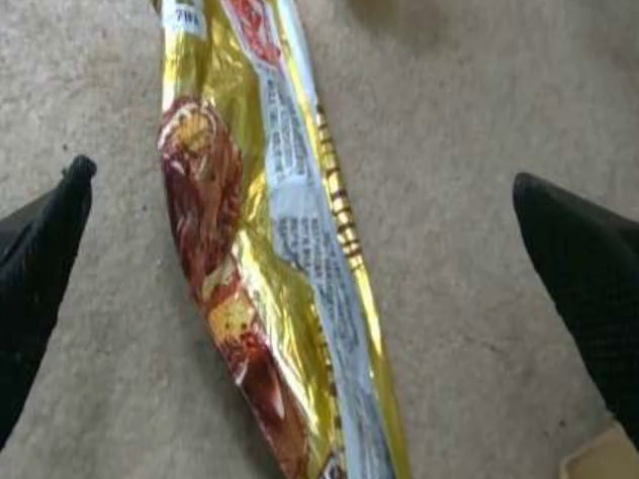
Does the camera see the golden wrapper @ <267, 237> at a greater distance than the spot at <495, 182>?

No.

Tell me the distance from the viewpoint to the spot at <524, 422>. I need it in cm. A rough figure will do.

20 cm from the camera.

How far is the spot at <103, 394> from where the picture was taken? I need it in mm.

Depth: 156 mm.

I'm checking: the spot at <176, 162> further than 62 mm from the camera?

Yes.

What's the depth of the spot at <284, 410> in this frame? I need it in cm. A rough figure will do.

That's 14 cm.

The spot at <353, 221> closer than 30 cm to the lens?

Yes.

